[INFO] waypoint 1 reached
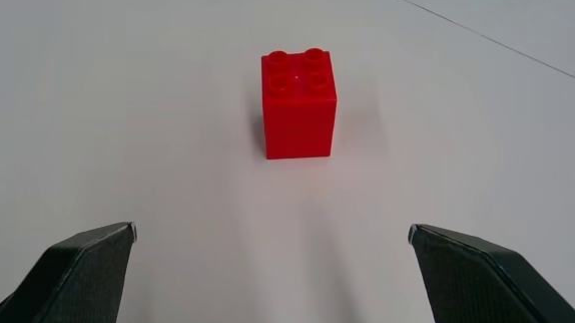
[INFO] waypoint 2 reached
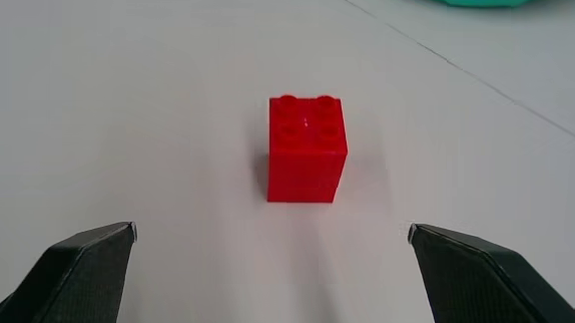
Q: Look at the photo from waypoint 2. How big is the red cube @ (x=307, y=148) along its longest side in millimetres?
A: ~47 millimetres
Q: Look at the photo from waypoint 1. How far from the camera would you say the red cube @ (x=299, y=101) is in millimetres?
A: ~162 millimetres
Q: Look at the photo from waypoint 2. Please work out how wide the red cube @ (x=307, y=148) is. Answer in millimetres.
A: ~31 millimetres
